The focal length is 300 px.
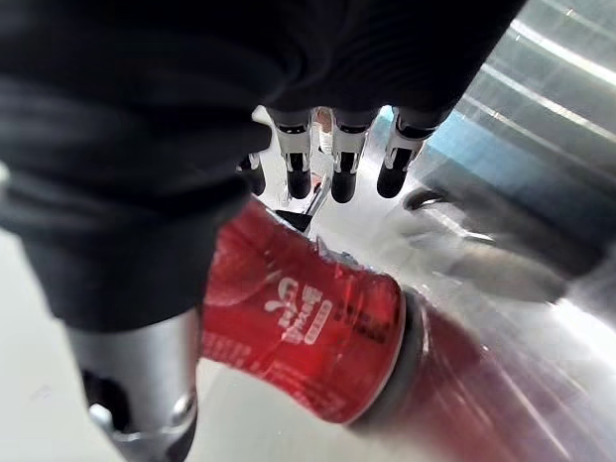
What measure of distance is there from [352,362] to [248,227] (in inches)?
3.27

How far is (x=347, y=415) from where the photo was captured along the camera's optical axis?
0.493 feet

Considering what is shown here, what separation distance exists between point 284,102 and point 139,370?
3.25 inches

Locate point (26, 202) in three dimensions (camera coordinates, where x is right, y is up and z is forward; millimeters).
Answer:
(-47, 5, 48)

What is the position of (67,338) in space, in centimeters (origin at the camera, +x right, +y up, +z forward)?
(-5.1, -2.3, 6.1)

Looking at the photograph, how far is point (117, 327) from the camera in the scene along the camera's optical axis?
0.194ft

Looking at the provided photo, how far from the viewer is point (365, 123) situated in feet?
0.470

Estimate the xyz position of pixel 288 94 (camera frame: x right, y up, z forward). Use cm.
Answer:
(-0.6, 3.9, 8.9)

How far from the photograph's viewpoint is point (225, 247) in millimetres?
133

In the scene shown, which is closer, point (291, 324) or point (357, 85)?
point (357, 85)

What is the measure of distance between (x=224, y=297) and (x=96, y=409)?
0.071m

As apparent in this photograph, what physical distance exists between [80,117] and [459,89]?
0.307 ft

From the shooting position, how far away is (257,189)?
0.653 ft

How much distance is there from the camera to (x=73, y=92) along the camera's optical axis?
43mm

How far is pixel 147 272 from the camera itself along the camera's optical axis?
57 millimetres

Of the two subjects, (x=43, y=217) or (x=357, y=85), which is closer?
(x=43, y=217)

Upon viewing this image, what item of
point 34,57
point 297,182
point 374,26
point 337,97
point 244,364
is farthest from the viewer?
point 297,182

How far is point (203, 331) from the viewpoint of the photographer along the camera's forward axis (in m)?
0.132

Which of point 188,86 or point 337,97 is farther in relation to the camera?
point 337,97

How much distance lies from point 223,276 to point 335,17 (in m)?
0.105

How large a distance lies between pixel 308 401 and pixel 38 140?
15.0cm

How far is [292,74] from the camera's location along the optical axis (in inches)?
2.56

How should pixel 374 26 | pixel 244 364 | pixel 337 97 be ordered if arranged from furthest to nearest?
pixel 244 364 > pixel 337 97 > pixel 374 26
